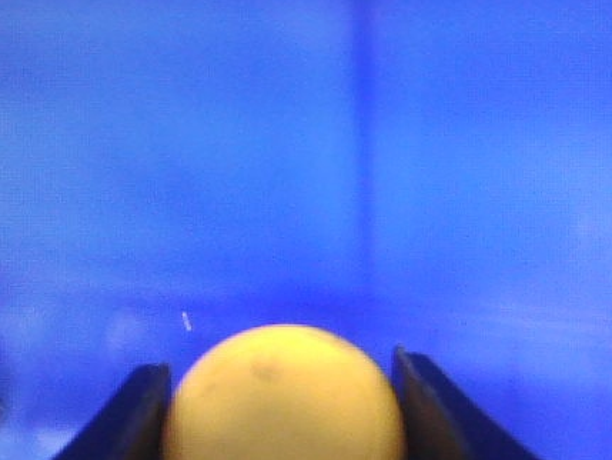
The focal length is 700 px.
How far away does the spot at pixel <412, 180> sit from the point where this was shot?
Maybe 147 mm.
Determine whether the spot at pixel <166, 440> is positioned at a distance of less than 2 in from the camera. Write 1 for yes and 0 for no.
0
